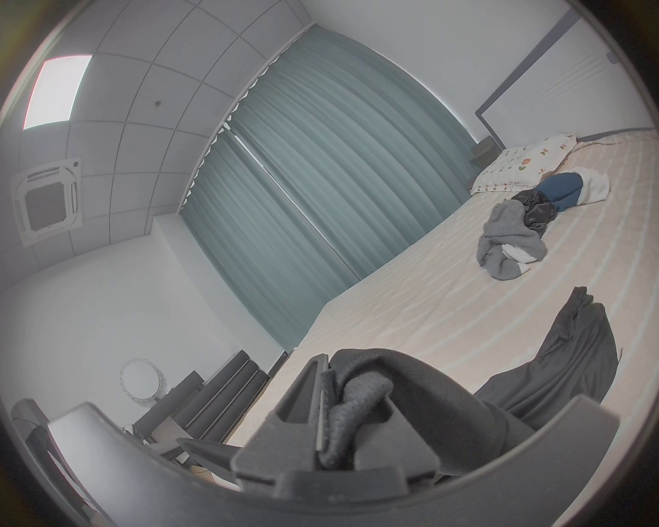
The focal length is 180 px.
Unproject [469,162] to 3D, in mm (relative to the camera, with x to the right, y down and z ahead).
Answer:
(1254, -905, 1186)

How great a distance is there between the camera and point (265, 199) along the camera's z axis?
1.818 metres

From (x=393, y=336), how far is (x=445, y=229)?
0.791m

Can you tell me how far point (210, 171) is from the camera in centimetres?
193.9

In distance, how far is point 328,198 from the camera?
5.340 ft

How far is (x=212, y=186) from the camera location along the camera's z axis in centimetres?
199.7

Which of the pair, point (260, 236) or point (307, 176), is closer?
point (307, 176)

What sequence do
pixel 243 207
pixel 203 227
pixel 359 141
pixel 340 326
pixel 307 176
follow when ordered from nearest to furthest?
pixel 340 326
pixel 359 141
pixel 307 176
pixel 243 207
pixel 203 227

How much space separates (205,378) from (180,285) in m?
1.331

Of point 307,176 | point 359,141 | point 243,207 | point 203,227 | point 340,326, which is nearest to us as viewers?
point 340,326

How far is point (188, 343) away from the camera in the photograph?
180.9 cm

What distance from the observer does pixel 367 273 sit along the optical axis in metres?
1.734

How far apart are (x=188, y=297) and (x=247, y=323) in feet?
3.109

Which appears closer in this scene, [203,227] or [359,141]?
[359,141]

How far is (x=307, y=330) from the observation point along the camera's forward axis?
2.209m

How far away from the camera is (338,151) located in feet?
4.803

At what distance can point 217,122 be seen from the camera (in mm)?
1608

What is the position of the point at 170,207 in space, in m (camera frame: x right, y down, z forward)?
(-2.482, -0.888, 2.117)

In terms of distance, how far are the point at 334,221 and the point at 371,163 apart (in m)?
0.634

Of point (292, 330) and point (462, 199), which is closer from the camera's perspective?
point (462, 199)

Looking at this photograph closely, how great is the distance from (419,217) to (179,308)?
3.102m

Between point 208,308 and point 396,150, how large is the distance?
2.777 m

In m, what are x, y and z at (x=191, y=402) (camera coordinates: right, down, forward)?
(-1.399, 1.405, 1.222)
